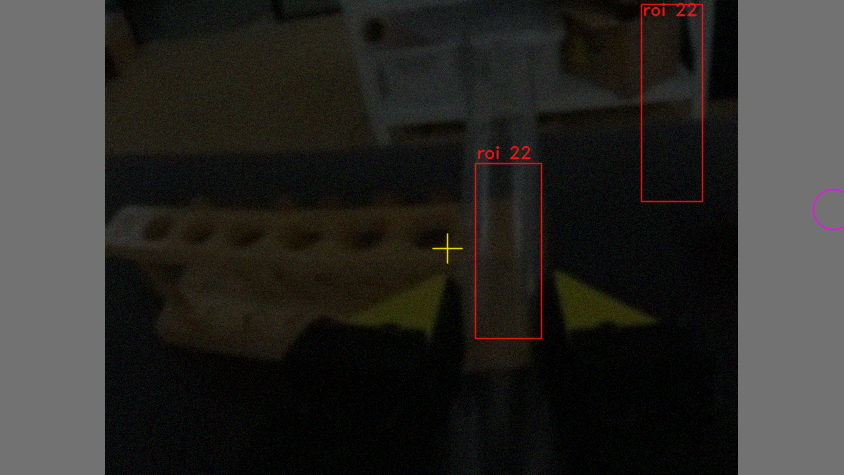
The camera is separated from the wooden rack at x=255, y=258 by 22 centimeters.
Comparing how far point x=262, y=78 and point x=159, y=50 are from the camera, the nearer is point x=262, y=78.
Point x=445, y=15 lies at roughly 168 centimeters from the camera.
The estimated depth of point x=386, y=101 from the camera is 170 centimeters.
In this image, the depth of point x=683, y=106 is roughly 161 centimeters.
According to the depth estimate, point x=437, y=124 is 175 centimeters from the camera.
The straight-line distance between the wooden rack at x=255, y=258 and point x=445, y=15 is 168 centimeters.
